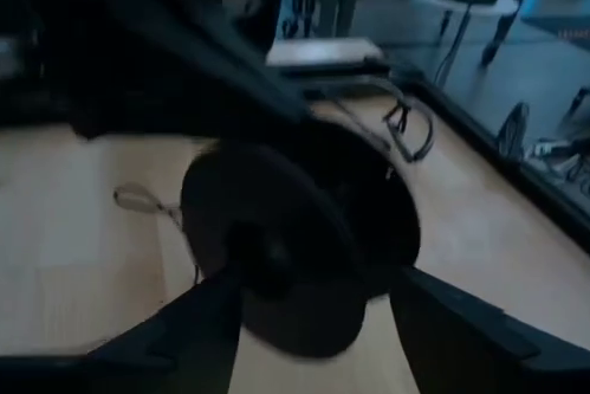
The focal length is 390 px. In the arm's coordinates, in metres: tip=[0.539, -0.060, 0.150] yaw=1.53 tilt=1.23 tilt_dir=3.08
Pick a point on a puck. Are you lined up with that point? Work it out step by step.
Puck: pixel (277, 254)
Going straight down, the gripper lands at: (311, 303)
Error right in the image: about -0.012 m
Error up in the image: about 0.013 m
Image right, in the arm's axes = (cos(yaw), sin(yaw)) = (cos(1.53), sin(1.53)) = (0.041, 0.999)
Image up, in the arm's axes = (-sin(yaw), cos(yaw)) = (-0.999, 0.041)
Move = error right * image right + error up * image up = -0.012 * (0.041, 0.999) + 0.013 * (-0.999, 0.041) = (-0.013, -0.011) m
New position = tip + move = (0.539, -0.060) + (-0.013, -0.011) = (0.526, -0.071) m
Length of the move = sqrt((-0.013)^2 + (-0.011)^2) = 0.017 m
Lined up (within 0.02 m)? 0.017 < 0.02, so yes
